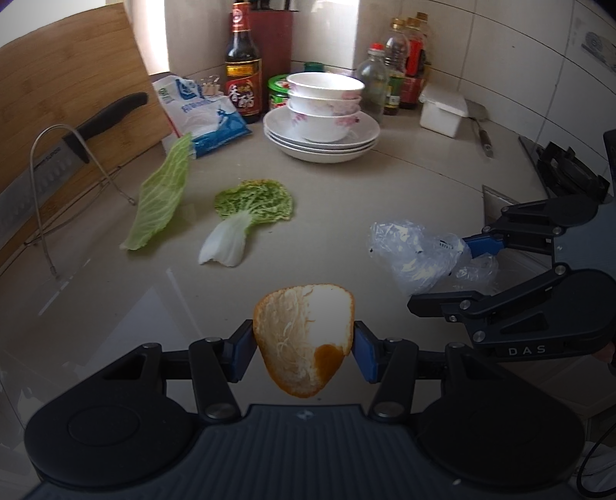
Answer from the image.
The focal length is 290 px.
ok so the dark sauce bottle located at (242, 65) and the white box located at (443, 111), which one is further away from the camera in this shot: The white box.
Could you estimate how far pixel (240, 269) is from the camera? 27.2 cm.
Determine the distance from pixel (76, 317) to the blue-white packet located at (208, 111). 35.3 cm.
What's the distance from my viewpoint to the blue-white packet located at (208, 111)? 39.8 cm.
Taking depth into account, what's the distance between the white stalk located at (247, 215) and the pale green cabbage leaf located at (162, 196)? 10.8 cm.
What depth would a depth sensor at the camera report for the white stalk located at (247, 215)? 31.2 cm.
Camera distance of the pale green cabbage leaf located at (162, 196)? 30.6 cm.
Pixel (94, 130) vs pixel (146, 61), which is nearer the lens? Pixel (94, 130).
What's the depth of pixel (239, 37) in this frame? 38.2 cm.
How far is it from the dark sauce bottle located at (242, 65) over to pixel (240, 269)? 37.8 cm.
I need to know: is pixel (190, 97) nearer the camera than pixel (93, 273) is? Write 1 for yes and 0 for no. 0
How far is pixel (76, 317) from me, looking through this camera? 21.8 cm.
